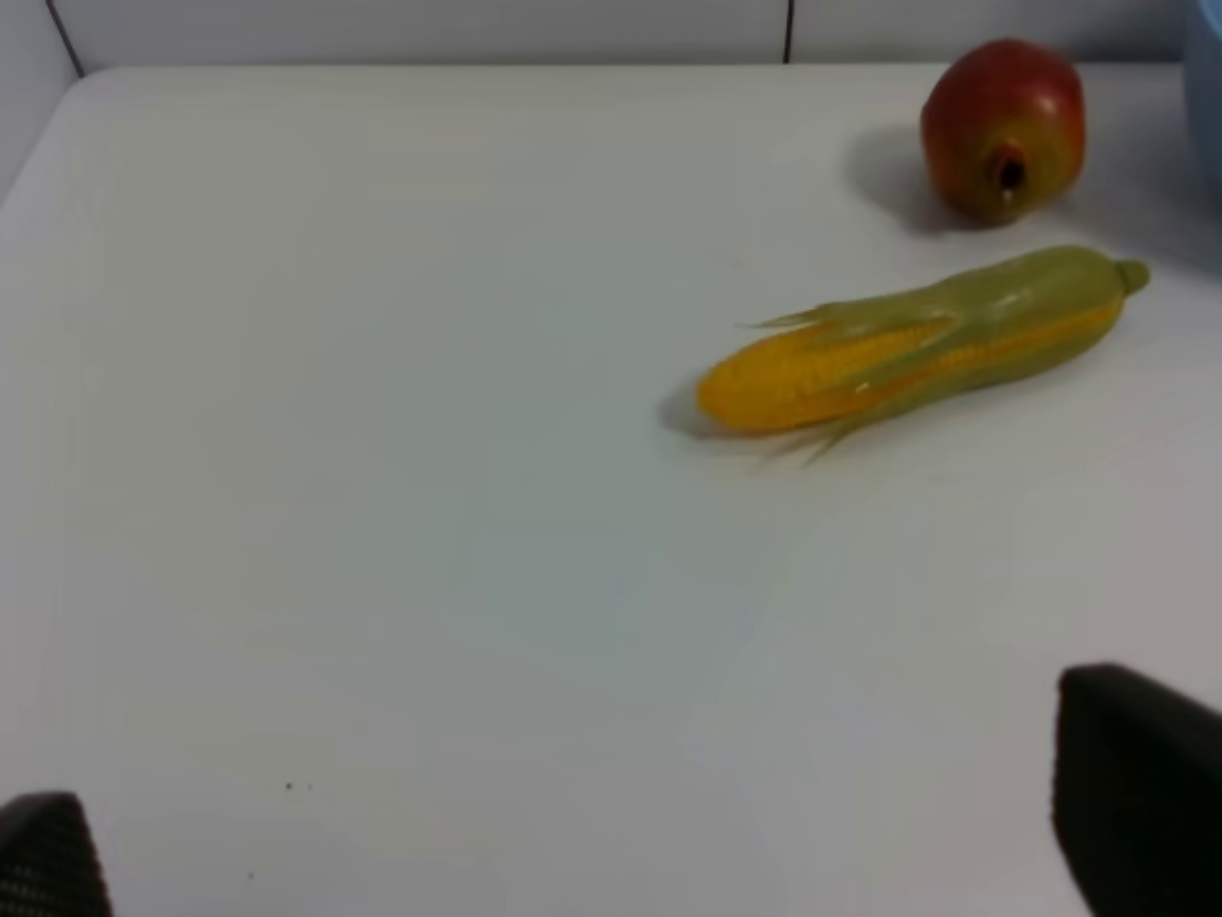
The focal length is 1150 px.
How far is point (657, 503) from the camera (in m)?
0.42
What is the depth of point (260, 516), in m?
0.42
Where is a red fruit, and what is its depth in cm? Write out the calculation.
Location: (1003, 115)
Endpoints: (997, 40), (1009, 220)
Span in pixels = √((1009 - 997)² + (220 - 40)²) = 180 px
Physical span ≈ 7.3 cm
Distance from the camera = focal length · physical span / span in pixels = 1150 · 7.3 / 180 = 46.6 cm
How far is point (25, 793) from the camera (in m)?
0.35
